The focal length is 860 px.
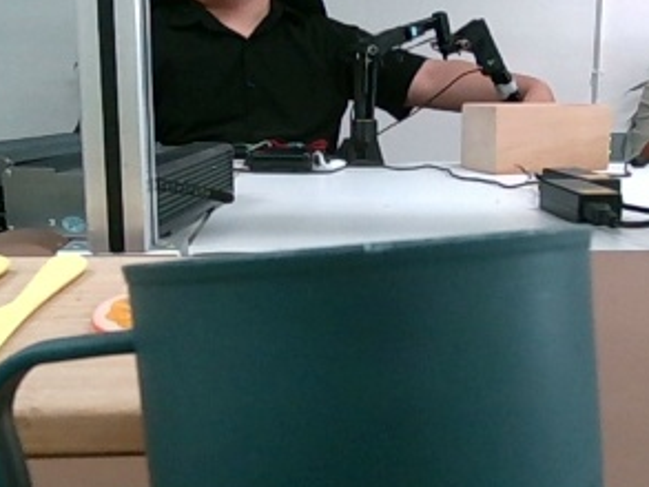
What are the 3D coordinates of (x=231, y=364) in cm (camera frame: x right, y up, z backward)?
(-1.2, -1.6, -11.5)

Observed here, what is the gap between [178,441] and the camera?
0.123 meters

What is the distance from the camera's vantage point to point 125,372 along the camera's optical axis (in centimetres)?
33.7

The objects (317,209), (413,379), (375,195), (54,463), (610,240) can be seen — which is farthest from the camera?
(375,195)

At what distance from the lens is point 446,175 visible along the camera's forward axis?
113.3 centimetres

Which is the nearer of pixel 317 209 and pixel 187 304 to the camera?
pixel 187 304

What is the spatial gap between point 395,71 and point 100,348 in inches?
57.61

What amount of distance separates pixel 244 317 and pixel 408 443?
27 mm

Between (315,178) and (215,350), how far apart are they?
3.242ft

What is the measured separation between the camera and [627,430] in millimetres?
308

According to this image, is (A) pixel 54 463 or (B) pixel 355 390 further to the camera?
(A) pixel 54 463

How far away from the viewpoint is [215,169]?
2.804 ft

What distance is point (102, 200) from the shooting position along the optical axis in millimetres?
580

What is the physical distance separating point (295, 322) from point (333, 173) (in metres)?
1.049

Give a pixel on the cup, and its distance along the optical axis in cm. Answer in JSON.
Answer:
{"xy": [368, 452], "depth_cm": 11.0}

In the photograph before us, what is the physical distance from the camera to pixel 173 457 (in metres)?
0.125

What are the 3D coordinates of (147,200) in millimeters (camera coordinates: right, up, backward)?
(-114, 28, -581)

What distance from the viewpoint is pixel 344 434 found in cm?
11.1
